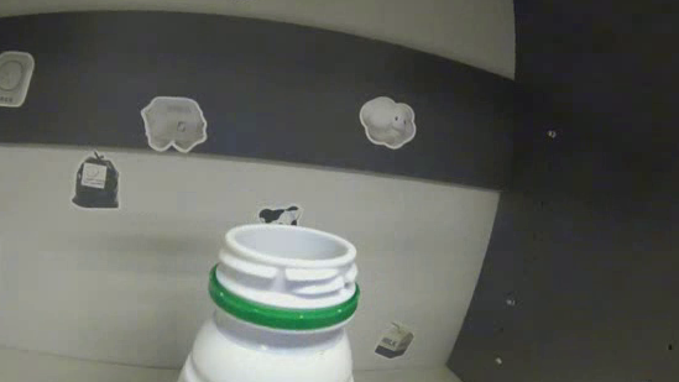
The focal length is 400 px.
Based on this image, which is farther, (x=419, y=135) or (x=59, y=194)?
(x=419, y=135)

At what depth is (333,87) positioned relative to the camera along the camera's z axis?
28.5 centimetres

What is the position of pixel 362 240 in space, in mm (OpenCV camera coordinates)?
(20, 45, 317)

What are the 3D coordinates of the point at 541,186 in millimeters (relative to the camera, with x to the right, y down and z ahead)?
(172, -9, 304)

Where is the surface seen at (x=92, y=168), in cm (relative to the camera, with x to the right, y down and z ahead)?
(-17.3, -2.2, 24.0)

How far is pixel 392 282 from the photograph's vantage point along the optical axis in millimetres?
335

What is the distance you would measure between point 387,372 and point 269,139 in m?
0.28

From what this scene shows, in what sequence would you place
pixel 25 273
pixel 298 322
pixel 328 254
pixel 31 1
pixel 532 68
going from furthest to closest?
1. pixel 532 68
2. pixel 25 273
3. pixel 31 1
4. pixel 328 254
5. pixel 298 322

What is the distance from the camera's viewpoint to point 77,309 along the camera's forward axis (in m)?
0.25

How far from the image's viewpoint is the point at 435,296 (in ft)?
1.17

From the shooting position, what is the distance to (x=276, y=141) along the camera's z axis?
279 millimetres

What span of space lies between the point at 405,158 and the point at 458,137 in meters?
0.06

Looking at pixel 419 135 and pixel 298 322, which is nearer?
pixel 298 322

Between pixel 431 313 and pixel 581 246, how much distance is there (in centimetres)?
16.6

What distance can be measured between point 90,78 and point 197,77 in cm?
7.8

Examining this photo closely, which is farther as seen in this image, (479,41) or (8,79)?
(479,41)

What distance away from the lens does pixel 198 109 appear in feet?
0.84

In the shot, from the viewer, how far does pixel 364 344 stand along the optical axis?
1.125 ft

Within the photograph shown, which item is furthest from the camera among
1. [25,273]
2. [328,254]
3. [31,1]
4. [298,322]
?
[25,273]

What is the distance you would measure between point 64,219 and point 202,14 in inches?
7.89

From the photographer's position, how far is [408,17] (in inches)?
11.62

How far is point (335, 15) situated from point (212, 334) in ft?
0.90

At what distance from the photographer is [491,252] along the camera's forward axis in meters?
0.35
